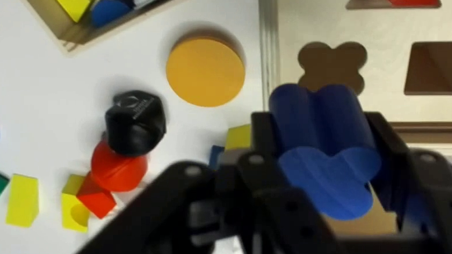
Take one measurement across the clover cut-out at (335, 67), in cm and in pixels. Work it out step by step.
True size ≈ 3.5 cm
Edge pixels: (299, 64), (359, 69)
Size in the image = sqrt((359 - 299)^2 + (69 - 64)^2) = 60 px
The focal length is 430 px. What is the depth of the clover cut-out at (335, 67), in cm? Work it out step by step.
Distance from the camera = focal length * true size / size in the image = 430 * 3.5 / 60 = 25.1 cm
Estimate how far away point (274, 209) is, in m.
0.096
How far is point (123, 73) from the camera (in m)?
0.408
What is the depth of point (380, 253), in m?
0.091
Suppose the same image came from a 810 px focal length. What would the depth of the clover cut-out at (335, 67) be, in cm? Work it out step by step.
Distance from the camera = focal length * true size / size in the image = 810 * 3.5 / 60 = 47.2 cm
